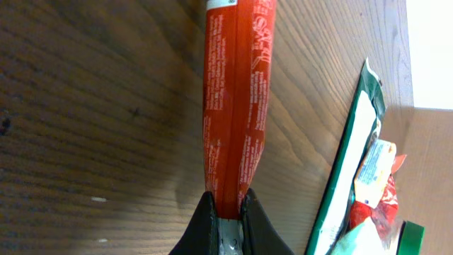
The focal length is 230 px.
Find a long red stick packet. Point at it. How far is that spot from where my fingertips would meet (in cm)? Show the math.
Where the fingertips would meet: at (223, 210), depth ≈ 9.5 cm
Long red stick packet: at (239, 18), depth ≈ 8.0 cm
Ahead = object depth - fingertip depth = 8.0 - 9.5 = -1.5 cm
Right of the fingertips ≈ 0.5 cm
Down from the fingertips ≈ -7.2 cm
Straight-line distance = sqrt(ahead^2 + right^2 + down^2) = sqrt((-1.5)^2 + 0.5^2 + (-7.2)^2) = 7.4 cm
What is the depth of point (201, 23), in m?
0.107
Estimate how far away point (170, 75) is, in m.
0.101
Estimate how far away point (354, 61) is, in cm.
26.4
